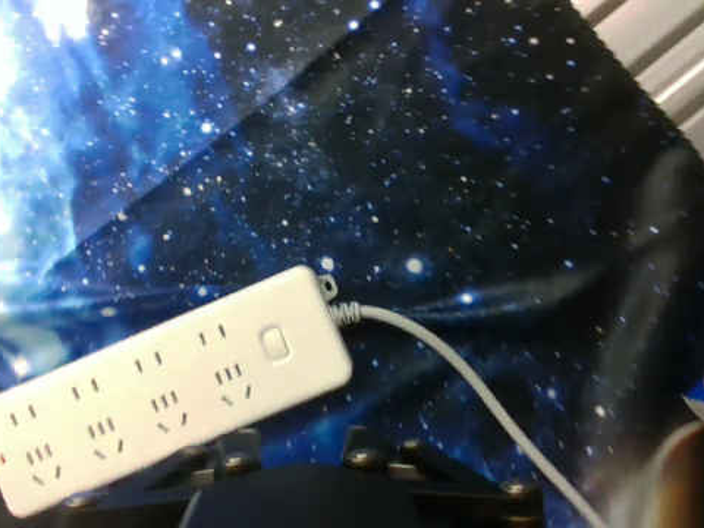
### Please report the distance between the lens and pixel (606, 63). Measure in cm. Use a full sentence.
Pixel (606, 63) has a depth from the camera of 41.2 cm.

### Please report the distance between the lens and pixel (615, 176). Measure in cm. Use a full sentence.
Pixel (615, 176) has a depth from the camera of 41.0 cm.

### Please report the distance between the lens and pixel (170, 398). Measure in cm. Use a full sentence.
Pixel (170, 398) has a depth from the camera of 38.7 cm.

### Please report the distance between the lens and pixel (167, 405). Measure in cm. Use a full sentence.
Pixel (167, 405) has a depth from the camera of 38.8 cm.

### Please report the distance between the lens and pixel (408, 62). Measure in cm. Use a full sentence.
Pixel (408, 62) has a depth from the camera of 41.3 cm.

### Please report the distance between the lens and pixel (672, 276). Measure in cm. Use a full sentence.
Pixel (672, 276) has a depth from the camera of 40.7 cm.

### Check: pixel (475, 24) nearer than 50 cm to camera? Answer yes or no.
yes

